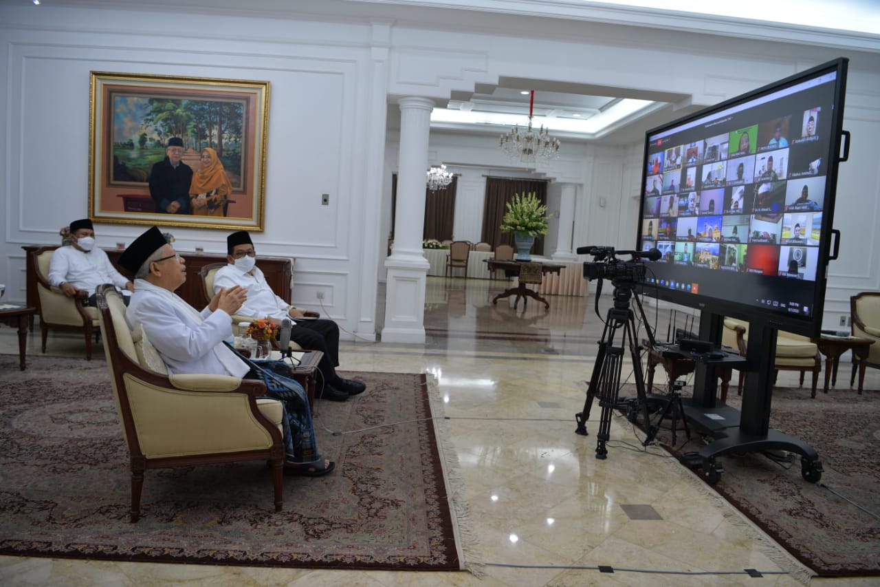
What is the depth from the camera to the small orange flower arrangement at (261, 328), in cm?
358.0
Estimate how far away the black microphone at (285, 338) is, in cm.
376.0
